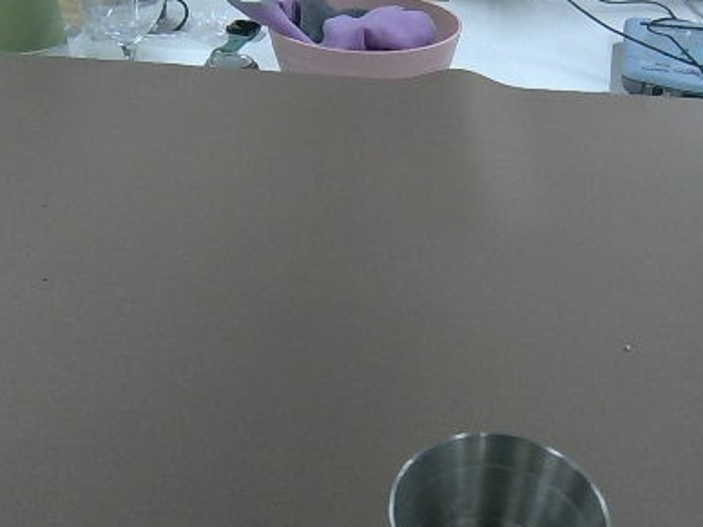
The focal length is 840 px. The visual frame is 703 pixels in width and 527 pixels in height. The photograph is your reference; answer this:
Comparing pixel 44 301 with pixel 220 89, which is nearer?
pixel 44 301

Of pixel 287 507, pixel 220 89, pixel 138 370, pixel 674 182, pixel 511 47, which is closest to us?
pixel 287 507

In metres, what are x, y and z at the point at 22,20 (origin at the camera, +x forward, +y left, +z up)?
(0.771, 0.291, 0.216)

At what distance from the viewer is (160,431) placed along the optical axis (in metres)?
0.36

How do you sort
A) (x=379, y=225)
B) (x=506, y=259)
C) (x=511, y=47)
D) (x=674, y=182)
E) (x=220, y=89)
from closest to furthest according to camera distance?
(x=506, y=259) < (x=379, y=225) < (x=674, y=182) < (x=220, y=89) < (x=511, y=47)

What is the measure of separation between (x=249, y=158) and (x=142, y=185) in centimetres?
7.5

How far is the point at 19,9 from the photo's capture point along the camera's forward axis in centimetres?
76.4

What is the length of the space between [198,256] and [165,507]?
0.18 m

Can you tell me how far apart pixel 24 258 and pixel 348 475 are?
23.6 centimetres

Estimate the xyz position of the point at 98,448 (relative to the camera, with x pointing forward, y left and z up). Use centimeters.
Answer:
(35.2, 10.3, -7.6)

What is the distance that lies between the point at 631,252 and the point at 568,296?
0.07 m

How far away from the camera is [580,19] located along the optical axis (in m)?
1.19

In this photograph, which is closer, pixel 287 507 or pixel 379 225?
pixel 287 507

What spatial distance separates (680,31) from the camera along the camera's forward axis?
106.2 centimetres

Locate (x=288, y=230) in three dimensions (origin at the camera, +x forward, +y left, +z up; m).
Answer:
(0.498, 0.036, 0.019)

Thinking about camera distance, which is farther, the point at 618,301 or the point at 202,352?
the point at 618,301

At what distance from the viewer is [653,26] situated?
1081 millimetres

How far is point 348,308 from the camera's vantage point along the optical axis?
1.427ft

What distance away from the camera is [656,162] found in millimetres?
580

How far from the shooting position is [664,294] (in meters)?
0.45

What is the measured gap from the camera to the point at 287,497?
1.084 feet

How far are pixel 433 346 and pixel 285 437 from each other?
9.1 cm

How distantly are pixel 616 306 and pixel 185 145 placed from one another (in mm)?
314
